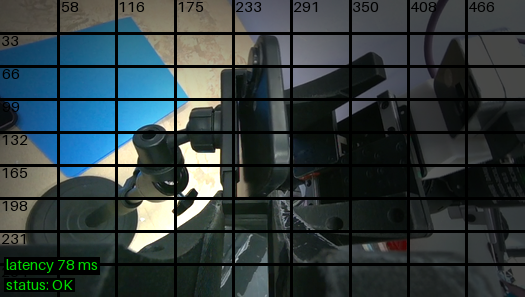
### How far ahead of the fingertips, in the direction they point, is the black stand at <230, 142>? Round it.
2 cm

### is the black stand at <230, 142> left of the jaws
Yes

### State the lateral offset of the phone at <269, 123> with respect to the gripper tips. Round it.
Right: 1 cm

